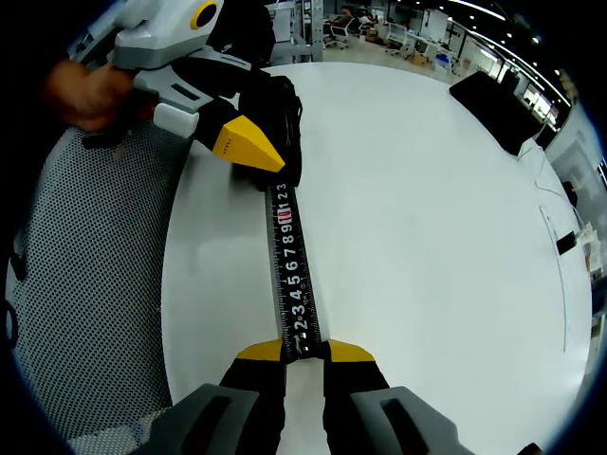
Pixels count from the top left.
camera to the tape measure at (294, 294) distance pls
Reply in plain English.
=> 11.7 cm.
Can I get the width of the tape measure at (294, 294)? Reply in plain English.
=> About 2.2 cm across.
